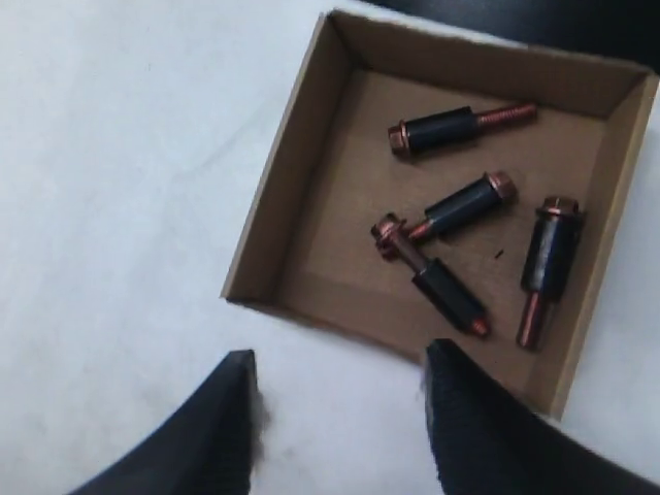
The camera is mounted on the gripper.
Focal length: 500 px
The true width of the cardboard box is fifteen centimetres.
